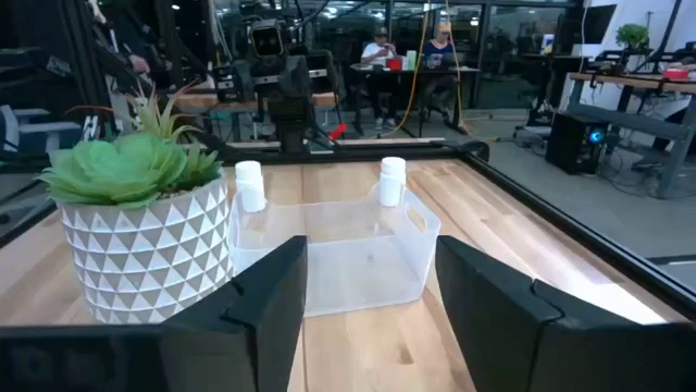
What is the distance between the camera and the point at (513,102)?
approx. 479.3 centimeters
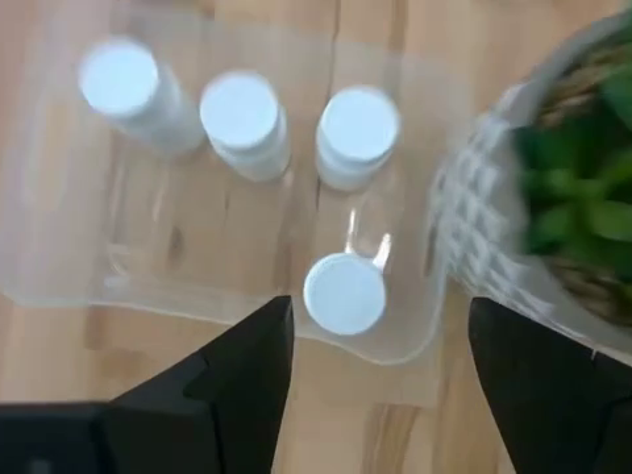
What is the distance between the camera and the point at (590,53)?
approx. 14.6 centimeters
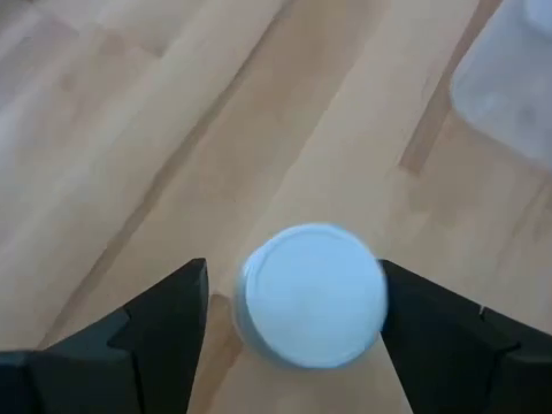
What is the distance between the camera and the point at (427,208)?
approx. 18.5 centimeters
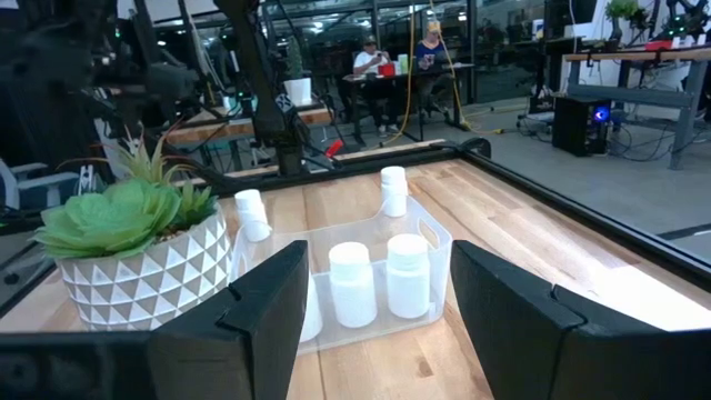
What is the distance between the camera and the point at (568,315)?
approx. 6.2 centimeters
